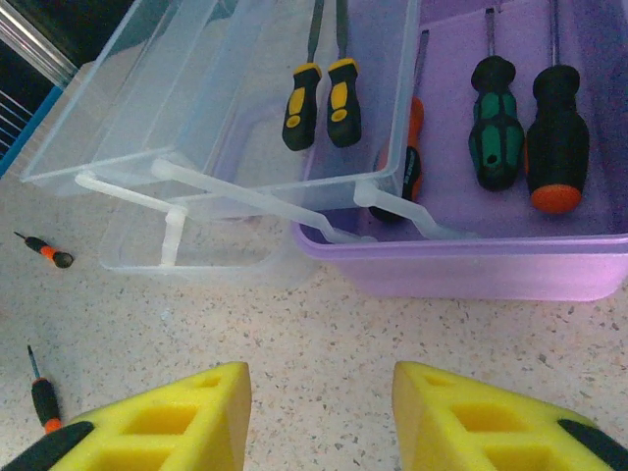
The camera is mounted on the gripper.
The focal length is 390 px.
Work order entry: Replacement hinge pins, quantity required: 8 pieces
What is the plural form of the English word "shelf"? The plural form of "shelf" is "shelves".
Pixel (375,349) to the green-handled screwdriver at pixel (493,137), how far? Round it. Approx. 5 inches
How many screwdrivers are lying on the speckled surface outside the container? There are two screwdrivers lying on the speckled surface.
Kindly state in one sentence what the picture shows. The picture shows an opened plastic toolbox containing screwdrivers, viewed from above a pair of yellow gripper fingers.
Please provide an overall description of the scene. An open plastic toolbox with clear upper trays and a purple base rests on a speckled surface, holding several screwdrivers. Two small screwdrivers lie on the surface to the left. The yellow fingers of a gripper are visible along the bottom edge.
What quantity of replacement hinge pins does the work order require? 8 pieces
